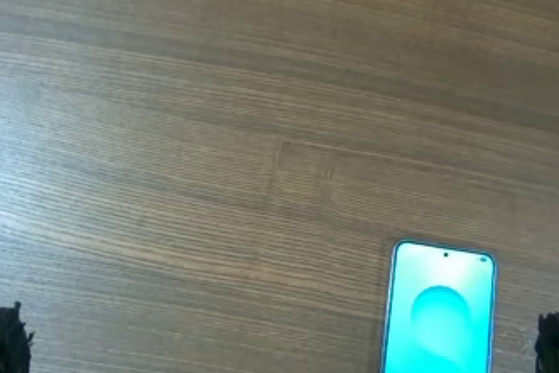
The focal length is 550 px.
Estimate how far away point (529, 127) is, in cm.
40.3
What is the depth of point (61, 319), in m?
0.332
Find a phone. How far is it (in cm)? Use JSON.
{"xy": [439, 308], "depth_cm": 35.5}
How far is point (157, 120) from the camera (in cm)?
37.0
